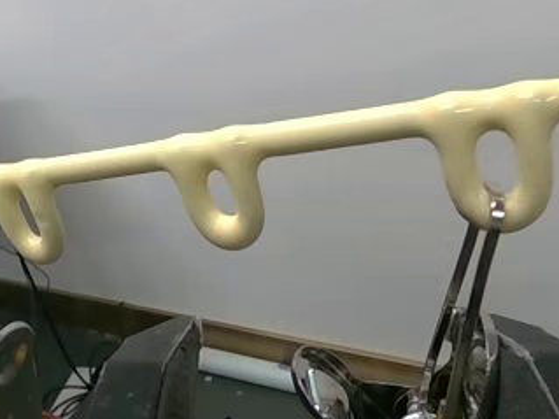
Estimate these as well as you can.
### how about the point at (x=186, y=358), is it farther than 50 mm from the camera
(Y/N)
Y.

### Say whether the point at (x=452, y=139) sits closer to the lens than the point at (x=162, y=405) does. (Y/N)
N.

### How far back from the lens is the point at (x=451, y=146)?
Roughly 98 mm.

